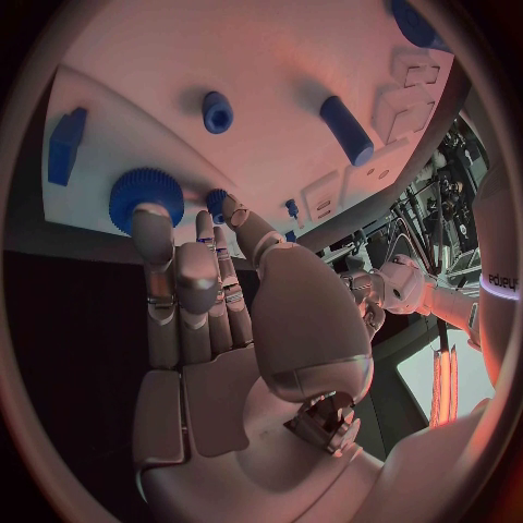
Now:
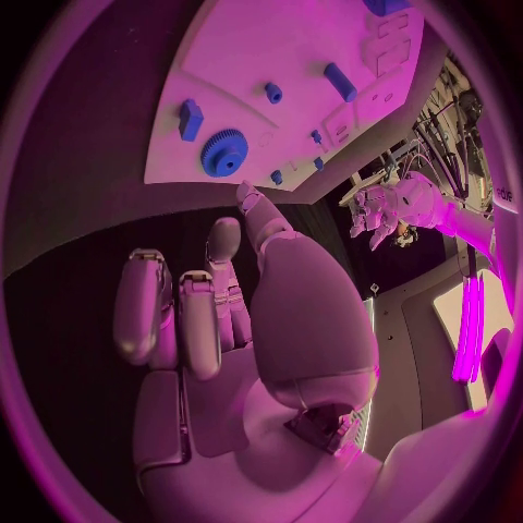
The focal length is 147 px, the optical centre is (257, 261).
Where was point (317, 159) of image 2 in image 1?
[289, 233]
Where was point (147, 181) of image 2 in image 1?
[47, 218]
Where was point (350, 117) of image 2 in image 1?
[337, 191]
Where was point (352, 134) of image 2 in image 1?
[334, 211]
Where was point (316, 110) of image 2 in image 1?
[297, 172]
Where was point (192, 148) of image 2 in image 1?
[95, 189]
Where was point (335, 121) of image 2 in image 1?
[318, 193]
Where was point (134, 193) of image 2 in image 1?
[38, 226]
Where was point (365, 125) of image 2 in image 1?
[350, 203]
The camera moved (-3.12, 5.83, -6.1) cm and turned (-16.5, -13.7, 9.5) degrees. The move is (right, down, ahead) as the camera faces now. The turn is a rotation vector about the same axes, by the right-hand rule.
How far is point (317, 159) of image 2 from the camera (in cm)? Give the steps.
Match in image 1: (289, 233)
Lens distortion: too large to triangulate
Depth by eye ≈ 29.6 cm
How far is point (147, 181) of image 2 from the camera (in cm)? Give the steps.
Match in image 1: (47, 218)
Lens distortion: too large to triangulate
Depth by eye ≈ 13.3 cm
